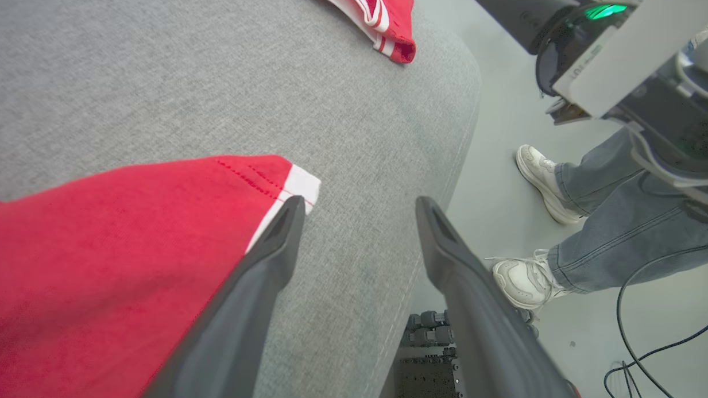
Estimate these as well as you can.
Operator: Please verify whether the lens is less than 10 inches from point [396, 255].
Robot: Yes
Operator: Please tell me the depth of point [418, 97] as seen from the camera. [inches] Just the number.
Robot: 9.6
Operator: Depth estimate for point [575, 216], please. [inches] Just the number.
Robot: 34.3
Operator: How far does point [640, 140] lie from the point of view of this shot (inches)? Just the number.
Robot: 4.8
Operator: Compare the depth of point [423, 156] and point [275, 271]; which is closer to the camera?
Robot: point [275, 271]
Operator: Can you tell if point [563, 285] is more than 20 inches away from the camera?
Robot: Yes
